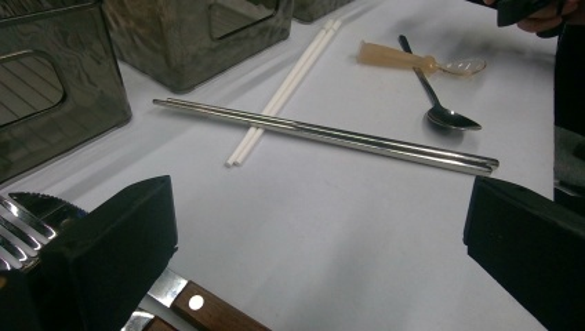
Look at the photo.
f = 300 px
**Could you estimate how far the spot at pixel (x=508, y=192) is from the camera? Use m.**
Approx. 0.075 m.

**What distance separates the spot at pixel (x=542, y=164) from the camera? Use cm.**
Approx. 23.0 cm.

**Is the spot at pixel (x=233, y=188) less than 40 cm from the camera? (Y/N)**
Y.

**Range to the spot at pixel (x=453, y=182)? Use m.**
Approx. 0.204 m.

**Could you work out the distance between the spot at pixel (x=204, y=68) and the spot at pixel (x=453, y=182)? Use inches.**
Approx. 7.8 in.

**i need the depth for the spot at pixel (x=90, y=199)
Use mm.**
Approx. 158 mm.

